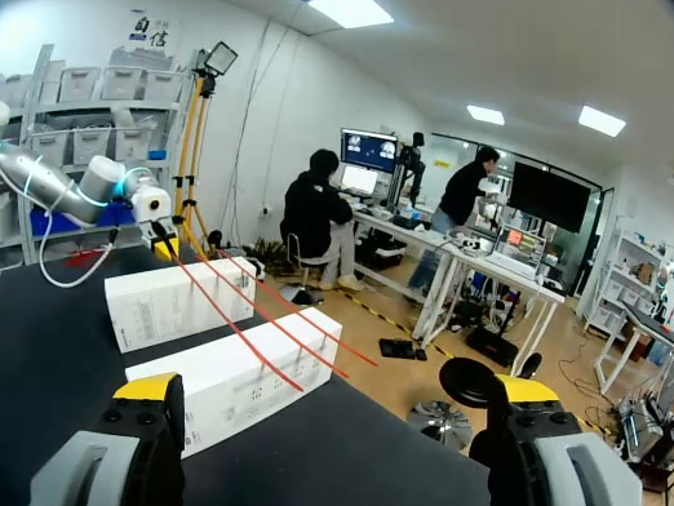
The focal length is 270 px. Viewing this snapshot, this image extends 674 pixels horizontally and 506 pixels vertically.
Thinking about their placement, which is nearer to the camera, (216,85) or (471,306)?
(216,85)

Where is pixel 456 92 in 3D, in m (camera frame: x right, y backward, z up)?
(1.744, -3.217, 2.372)

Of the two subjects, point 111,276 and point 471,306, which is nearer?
point 111,276

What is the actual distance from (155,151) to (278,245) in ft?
5.647

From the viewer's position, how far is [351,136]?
2.460m

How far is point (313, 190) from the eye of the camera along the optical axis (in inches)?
69.96

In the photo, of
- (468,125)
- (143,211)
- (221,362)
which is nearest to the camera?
(221,362)

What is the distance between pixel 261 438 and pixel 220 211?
2636 millimetres

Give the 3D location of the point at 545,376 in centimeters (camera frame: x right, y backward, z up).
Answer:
(173.9, -159.5, -100.7)

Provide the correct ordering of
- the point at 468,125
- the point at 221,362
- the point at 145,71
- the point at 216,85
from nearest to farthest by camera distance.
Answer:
the point at 221,362, the point at 145,71, the point at 216,85, the point at 468,125

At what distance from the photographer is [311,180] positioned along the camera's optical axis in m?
1.785

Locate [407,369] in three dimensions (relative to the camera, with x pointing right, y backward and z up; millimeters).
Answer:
(446, -1570, -735)

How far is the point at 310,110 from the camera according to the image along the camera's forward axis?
298.2cm

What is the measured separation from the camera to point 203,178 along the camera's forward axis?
7.552 ft

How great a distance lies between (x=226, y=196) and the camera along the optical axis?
8.471 ft

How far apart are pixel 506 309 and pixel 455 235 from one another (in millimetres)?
1306

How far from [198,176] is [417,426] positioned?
2.586 m

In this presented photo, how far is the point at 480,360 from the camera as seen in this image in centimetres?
173.7

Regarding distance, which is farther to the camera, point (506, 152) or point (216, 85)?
point (506, 152)

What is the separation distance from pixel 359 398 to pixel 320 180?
5.232 ft

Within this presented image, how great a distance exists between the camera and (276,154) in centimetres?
287.1

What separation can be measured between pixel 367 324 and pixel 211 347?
182.9 cm

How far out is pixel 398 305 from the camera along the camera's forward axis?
239.9 cm
